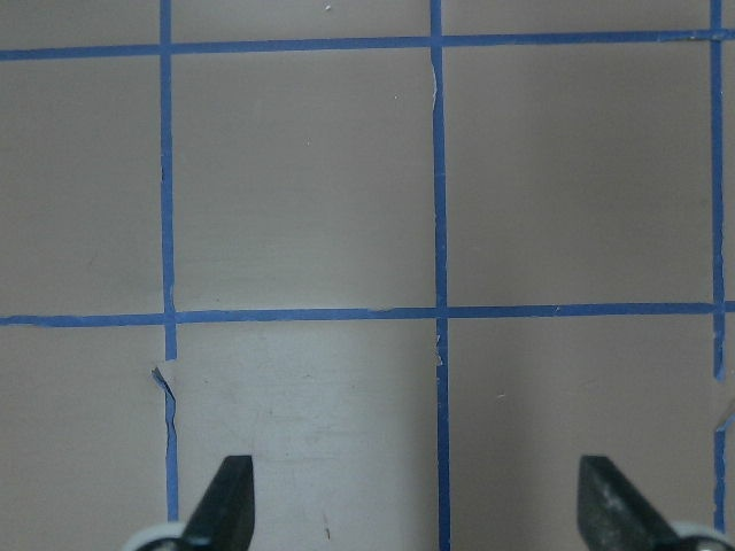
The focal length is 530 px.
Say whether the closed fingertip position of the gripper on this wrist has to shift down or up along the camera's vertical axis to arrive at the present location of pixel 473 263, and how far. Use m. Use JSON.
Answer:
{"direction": "up", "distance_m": 0.068}

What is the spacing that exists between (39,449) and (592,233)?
0.531 m

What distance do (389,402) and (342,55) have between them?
12.21 inches

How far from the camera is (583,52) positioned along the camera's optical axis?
1.524 feet

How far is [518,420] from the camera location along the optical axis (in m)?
0.469

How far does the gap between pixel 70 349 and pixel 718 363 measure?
576 millimetres

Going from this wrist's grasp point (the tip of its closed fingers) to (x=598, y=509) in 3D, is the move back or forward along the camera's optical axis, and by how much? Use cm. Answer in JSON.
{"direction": "back", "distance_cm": 2.8}

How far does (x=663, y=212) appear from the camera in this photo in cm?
46.5

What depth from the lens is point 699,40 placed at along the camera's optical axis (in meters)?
0.462

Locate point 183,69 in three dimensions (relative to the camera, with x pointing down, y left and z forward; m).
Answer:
(-0.183, 0.169, 0.473)

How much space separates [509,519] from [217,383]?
28.6cm

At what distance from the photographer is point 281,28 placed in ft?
1.545

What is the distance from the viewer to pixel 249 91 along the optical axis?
1.548ft

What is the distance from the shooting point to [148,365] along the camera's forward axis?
0.476 m

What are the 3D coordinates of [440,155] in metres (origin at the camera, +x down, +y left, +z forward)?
(-0.105, -0.060, 0.469)

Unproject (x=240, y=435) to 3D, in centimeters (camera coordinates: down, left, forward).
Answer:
(14.4, 11.8, 47.5)

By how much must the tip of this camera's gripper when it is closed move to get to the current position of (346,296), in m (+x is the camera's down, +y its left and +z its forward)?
(-0.039, 0.035, 0.311)

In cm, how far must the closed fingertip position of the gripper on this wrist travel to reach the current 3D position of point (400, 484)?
33.8

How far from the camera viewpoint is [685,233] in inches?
18.28

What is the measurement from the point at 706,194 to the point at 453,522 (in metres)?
0.365

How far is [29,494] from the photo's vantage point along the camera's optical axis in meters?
0.479

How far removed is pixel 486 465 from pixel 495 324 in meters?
0.126
